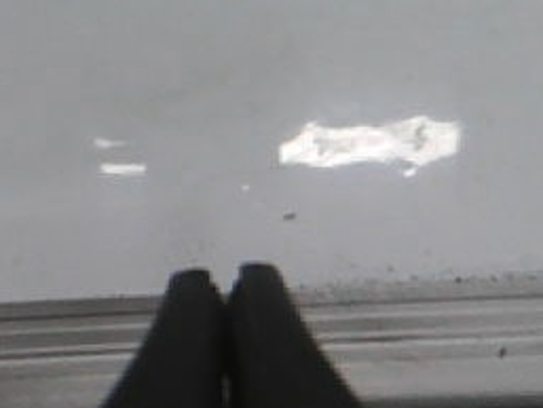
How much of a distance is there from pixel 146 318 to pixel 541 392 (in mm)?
62

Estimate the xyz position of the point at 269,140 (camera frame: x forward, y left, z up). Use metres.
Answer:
(0.171, 0.000, 0.010)

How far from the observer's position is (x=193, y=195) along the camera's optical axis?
6.73 inches

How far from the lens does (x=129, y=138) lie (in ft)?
0.56

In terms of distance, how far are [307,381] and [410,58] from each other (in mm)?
92

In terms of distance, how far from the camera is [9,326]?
171 mm

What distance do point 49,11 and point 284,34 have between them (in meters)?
0.04

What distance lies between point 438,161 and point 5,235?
72mm

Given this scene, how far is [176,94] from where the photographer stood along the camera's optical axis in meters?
0.17

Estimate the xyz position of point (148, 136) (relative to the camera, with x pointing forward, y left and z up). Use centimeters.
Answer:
(17.0, 2.0, 1.1)

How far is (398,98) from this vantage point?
0.17 meters

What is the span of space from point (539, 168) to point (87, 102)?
75 millimetres

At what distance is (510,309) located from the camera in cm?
17.1

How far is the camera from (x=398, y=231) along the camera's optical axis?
0.17 metres

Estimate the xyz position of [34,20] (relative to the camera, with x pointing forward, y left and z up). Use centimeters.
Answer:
(16.7, 3.9, 3.0)

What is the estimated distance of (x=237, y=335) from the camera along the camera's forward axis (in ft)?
0.32

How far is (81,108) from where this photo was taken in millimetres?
169

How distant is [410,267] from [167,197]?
4.1 cm
